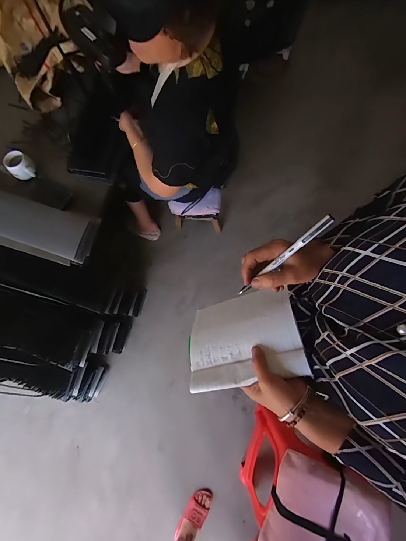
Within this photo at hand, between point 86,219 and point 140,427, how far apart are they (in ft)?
3.759

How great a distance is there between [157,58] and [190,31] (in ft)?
0.356

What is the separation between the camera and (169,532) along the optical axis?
4.003ft

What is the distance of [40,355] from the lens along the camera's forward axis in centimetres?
99.9

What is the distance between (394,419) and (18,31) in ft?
5.744

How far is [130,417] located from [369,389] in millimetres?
1427

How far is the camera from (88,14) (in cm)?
40.5

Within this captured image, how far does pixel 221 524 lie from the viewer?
1.177m

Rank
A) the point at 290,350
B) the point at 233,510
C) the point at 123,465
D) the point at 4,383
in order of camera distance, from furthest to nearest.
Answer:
the point at 123,465 > the point at 233,510 > the point at 4,383 > the point at 290,350

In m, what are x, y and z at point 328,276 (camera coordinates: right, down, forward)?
(0.169, 0.009, 0.340)

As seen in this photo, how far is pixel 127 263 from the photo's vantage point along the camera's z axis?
4.412 ft

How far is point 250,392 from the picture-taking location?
392mm

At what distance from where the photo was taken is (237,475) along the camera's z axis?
4.044ft

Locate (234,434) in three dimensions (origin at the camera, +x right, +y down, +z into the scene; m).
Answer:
(0.160, 0.844, 1.297)

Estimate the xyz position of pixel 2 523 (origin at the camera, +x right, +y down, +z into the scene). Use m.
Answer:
(-1.038, 1.313, 1.307)

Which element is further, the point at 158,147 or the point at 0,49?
the point at 0,49

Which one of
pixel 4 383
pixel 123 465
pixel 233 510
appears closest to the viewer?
pixel 4 383

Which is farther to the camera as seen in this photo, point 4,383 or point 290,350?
point 4,383

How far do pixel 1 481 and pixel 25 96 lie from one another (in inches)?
75.18

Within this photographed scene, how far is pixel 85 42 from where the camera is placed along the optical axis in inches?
16.18

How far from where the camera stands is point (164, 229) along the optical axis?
1481 mm

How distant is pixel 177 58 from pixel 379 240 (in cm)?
52.9

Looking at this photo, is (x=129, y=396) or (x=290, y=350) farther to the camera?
(x=129, y=396)
